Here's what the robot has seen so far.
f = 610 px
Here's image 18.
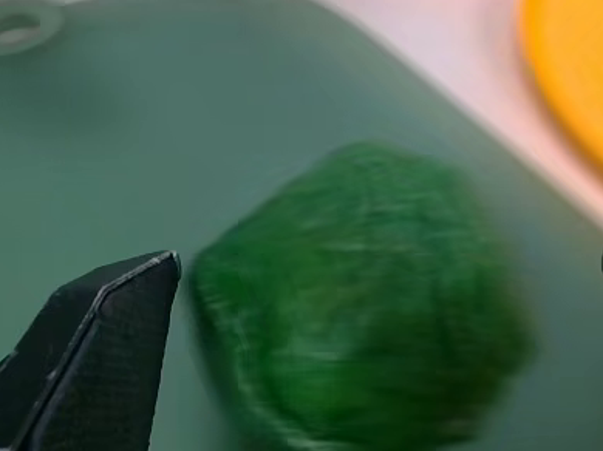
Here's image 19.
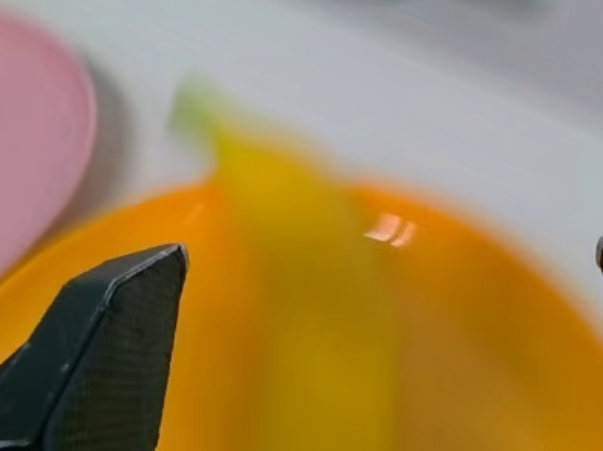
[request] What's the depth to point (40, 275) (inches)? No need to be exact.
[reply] around 7 inches
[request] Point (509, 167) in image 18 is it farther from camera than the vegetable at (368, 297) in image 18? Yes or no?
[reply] yes
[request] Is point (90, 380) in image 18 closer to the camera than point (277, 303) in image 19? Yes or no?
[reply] yes
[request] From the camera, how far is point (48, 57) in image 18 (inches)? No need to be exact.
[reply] around 8 inches
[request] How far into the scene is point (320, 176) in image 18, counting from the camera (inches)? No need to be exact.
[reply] around 4 inches
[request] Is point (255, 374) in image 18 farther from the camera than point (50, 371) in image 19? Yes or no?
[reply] yes
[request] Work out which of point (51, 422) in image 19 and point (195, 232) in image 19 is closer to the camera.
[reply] point (51, 422) in image 19
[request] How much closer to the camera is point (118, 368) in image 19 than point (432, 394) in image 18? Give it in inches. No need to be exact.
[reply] 1 inch
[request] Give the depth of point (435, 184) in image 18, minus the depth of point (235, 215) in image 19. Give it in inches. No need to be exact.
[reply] -4 inches
